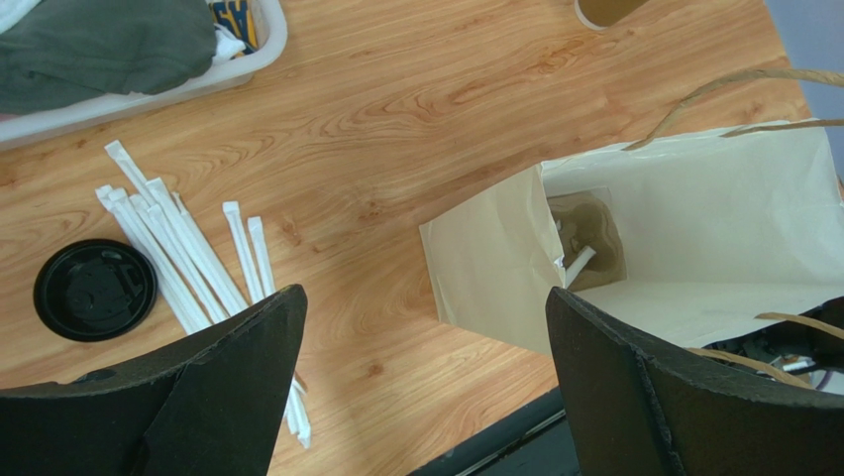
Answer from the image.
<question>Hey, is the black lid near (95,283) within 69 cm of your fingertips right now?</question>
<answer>Yep.</answer>
